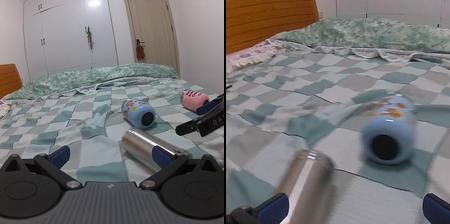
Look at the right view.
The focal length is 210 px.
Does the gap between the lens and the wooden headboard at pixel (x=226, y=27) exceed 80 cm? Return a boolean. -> True
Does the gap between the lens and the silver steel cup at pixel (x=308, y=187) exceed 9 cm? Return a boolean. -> True
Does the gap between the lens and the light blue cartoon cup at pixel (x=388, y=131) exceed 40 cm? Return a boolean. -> False
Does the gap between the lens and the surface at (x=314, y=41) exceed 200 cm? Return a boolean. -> False
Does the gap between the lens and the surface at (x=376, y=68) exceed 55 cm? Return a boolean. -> True
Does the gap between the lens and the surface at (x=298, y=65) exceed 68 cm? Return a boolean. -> True
